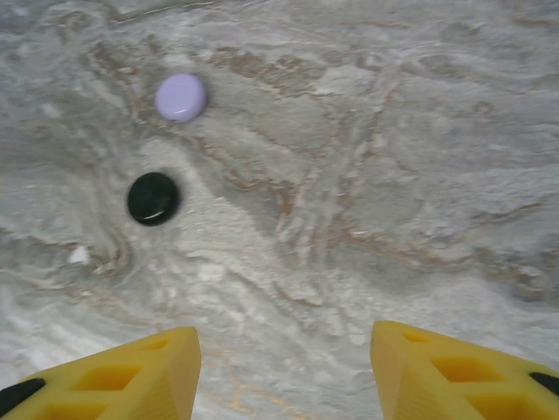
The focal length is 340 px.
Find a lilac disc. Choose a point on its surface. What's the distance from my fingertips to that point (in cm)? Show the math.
Where the fingertips would meet: at (284, 339), depth ≈ 9.4 cm
Lilac disc: at (181, 96), depth ≈ 32.2 cm
Ahead = object depth - fingertip depth = 32.2 - 9.4 = 22.8 cm
Right of the fingertips ≈ -9.6 cm
Down from the fingertips ≈ -14.2 cm
Straight-line distance = sqrt(ahead^2 + right^2 + down^2) = sqrt(22.8^2 + (-9.6)^2 + (-14.2)^2) = 28.5 cm
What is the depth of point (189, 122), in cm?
33.2
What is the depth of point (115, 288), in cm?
29.8
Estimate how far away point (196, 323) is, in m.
0.274
